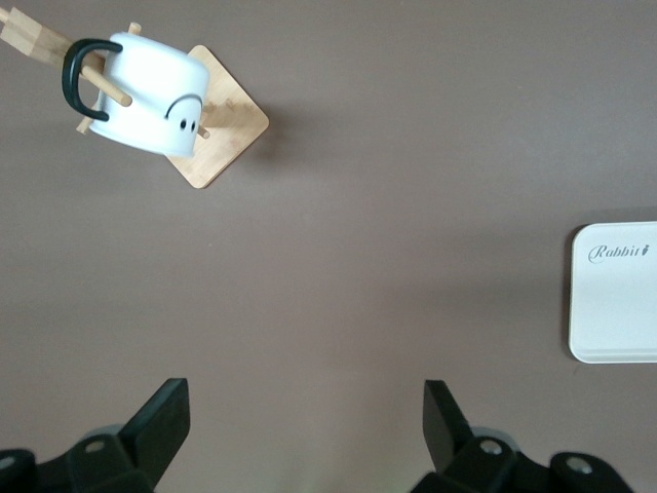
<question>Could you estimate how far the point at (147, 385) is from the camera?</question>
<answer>0.689 m</answer>
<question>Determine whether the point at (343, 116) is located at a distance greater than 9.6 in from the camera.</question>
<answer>Yes</answer>
